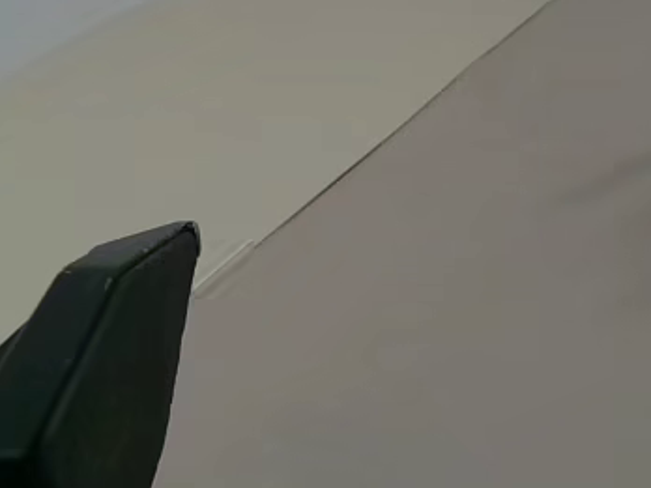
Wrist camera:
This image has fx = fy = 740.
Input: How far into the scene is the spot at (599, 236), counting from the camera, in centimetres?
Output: 34.5
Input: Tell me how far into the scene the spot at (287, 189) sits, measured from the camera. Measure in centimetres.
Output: 43.5
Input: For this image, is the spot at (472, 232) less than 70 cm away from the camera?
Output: Yes
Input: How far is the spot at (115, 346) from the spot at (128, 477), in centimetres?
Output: 1.4
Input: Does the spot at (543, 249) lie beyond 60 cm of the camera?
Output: No
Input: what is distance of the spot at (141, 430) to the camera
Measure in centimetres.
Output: 8.0
